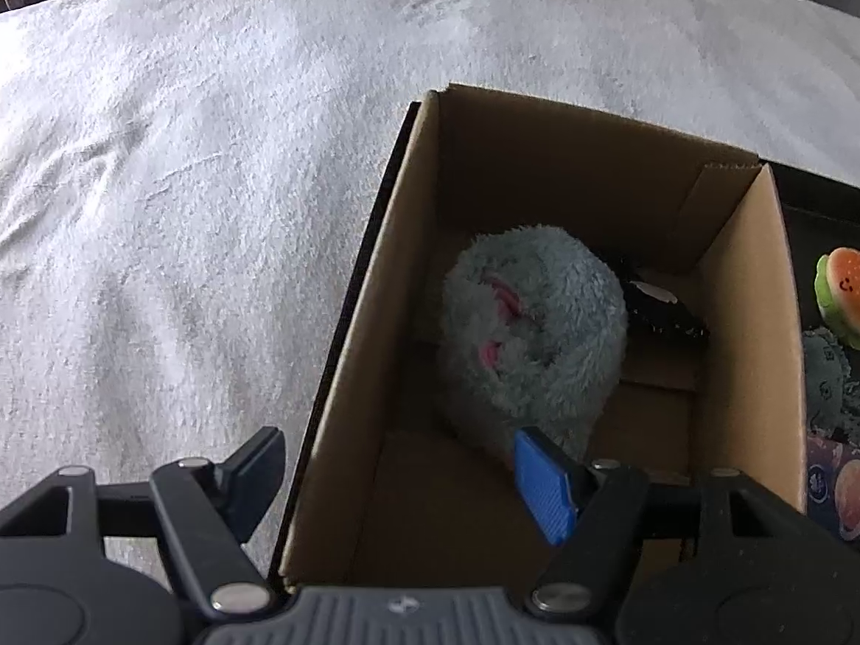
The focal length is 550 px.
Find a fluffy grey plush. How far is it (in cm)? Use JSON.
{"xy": [526, 332], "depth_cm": 18.6}
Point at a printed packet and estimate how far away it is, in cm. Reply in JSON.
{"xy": [850, 487], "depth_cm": 17.7}
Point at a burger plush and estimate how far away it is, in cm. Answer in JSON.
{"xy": [850, 295], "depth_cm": 21.6}
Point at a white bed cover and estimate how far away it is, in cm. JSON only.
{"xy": [113, 200], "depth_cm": 33.2}
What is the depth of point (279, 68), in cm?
39.3
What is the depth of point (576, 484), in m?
0.098
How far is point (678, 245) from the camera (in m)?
0.234
